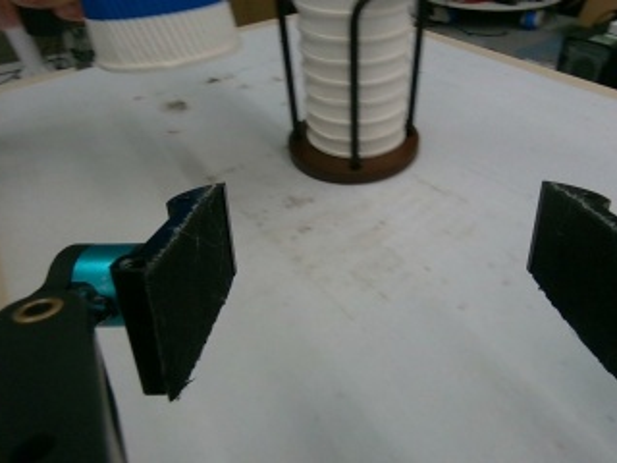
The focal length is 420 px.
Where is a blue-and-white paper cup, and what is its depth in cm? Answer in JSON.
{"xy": [151, 33], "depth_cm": 19.5}
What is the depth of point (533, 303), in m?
0.224
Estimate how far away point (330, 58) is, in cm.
26.8
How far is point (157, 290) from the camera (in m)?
0.071
